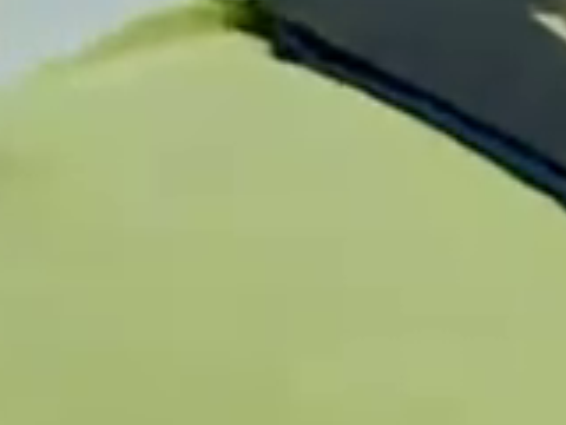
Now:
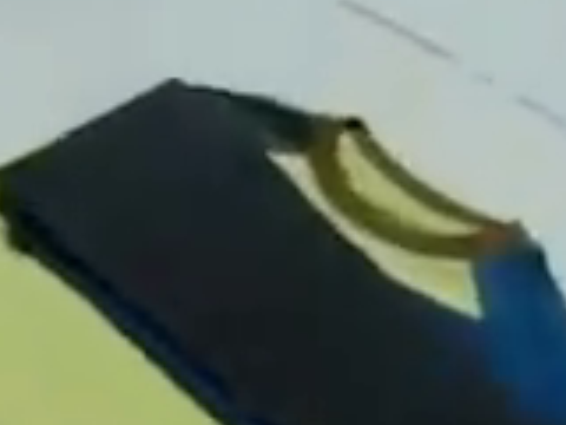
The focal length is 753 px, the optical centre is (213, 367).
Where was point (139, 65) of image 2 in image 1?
out of view
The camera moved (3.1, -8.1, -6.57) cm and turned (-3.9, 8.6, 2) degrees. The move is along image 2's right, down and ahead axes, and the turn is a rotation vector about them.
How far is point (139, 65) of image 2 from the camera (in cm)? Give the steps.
Same point in image 1: out of view, so can't triangulate
Estimated depth ≈ 48.4 cm
